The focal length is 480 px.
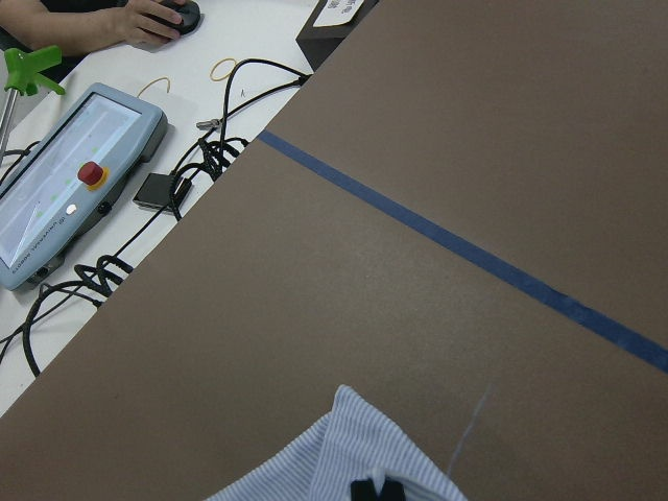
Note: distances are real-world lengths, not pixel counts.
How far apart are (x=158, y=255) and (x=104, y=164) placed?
0.31 meters

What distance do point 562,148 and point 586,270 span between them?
0.08m

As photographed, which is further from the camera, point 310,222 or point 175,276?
point 175,276

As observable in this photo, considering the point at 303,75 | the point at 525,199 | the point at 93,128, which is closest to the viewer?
the point at 525,199

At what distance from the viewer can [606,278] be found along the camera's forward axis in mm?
242

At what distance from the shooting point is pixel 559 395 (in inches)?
8.82

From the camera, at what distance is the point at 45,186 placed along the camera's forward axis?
26.48 inches

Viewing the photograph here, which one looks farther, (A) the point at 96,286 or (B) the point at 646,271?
(A) the point at 96,286

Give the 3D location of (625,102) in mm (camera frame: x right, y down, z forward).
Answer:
(173, -87, 287)

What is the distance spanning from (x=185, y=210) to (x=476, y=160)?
0.37 metres

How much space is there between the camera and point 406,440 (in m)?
0.21

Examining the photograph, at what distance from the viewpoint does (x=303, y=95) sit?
417mm

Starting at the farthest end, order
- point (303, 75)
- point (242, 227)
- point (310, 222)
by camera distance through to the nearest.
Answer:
point (303, 75) → point (242, 227) → point (310, 222)

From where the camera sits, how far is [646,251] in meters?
0.24

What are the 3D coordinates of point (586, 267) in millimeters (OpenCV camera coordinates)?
(129, 10, 248)

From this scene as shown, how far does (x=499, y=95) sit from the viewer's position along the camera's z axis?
0.33m

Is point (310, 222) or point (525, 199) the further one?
point (310, 222)

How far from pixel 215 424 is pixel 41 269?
17.27 inches

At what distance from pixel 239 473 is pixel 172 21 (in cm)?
74.3

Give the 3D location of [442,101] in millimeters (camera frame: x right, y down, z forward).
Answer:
(77, -106, 348)

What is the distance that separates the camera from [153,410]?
0.31 metres

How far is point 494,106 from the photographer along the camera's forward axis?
326 mm

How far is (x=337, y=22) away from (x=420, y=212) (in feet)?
0.98
